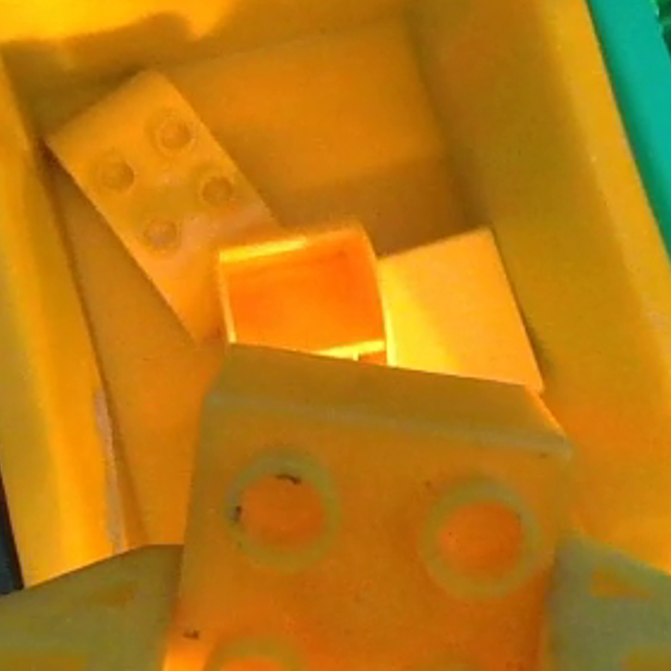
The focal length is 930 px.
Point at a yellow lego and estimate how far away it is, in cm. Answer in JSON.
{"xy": [378, 507], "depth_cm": 8.1}
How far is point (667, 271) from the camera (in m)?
0.167
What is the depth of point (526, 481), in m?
0.081
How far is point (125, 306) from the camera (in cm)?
22.6
